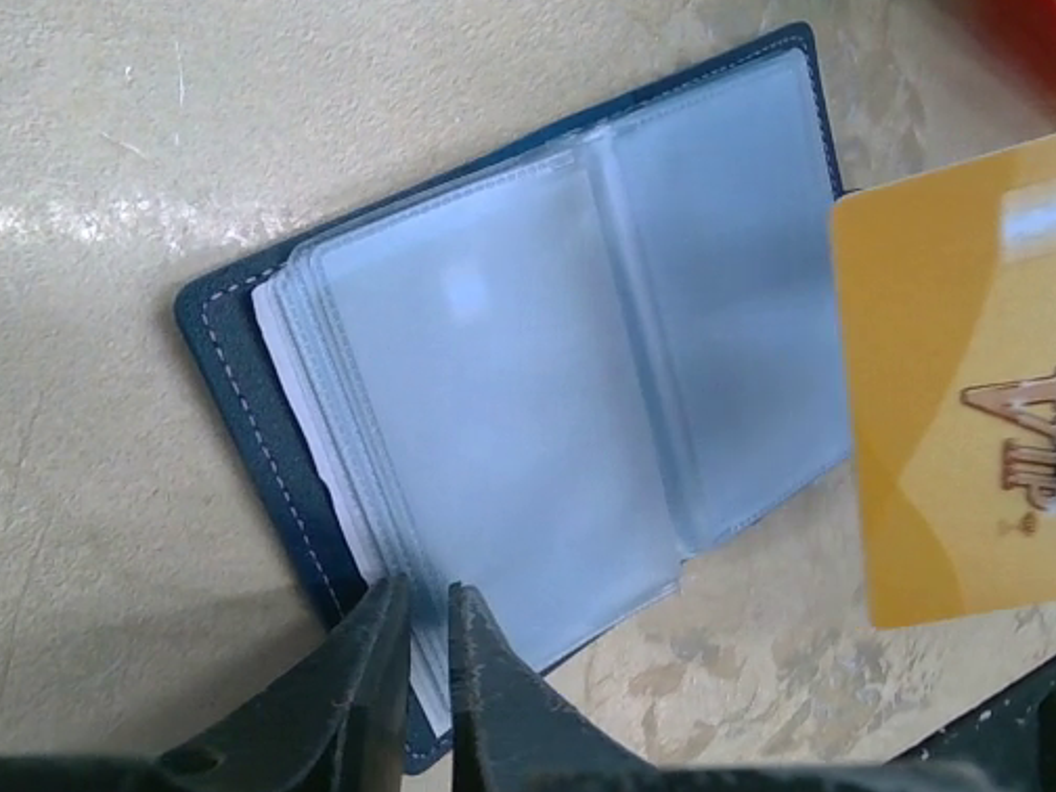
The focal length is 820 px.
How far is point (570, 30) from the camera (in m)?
0.16
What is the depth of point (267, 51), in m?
0.13
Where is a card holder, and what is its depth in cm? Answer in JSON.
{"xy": [491, 380], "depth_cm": 15.1}
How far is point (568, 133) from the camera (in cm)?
15.5
